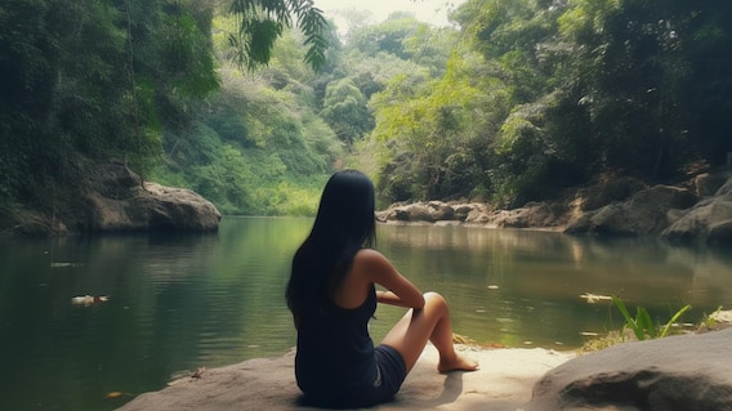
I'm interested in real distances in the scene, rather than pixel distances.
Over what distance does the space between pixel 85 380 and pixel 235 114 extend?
39311 mm

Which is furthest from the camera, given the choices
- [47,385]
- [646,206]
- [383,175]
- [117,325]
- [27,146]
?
[383,175]

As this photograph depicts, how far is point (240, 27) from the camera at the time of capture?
3.19 m

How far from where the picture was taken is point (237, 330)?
5.60 metres

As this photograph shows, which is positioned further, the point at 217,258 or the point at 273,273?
the point at 217,258

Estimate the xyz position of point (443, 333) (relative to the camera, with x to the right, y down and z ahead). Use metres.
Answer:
(0.39, 0.63, 3.28)

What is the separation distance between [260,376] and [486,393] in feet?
3.71

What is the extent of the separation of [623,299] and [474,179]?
21011 mm

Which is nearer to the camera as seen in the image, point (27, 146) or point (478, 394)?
point (478, 394)

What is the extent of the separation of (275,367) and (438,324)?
0.97 meters

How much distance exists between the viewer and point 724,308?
672 centimetres

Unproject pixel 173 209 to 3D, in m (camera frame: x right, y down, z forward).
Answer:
(-5.12, 0.10, 17.41)

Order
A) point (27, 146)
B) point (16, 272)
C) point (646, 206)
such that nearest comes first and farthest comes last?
point (16, 272)
point (27, 146)
point (646, 206)

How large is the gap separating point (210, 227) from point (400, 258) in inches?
318

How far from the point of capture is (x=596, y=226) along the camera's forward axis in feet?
62.8

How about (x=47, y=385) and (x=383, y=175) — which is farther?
(x=383, y=175)

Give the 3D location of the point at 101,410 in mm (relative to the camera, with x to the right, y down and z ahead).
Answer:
(-1426, 1103, 3523)

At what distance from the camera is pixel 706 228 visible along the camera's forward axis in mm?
14777

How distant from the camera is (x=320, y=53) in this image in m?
2.99

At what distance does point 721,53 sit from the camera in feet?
59.4

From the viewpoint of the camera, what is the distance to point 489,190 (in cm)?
2715

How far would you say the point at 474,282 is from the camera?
341 inches

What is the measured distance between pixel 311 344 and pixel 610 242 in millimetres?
14209
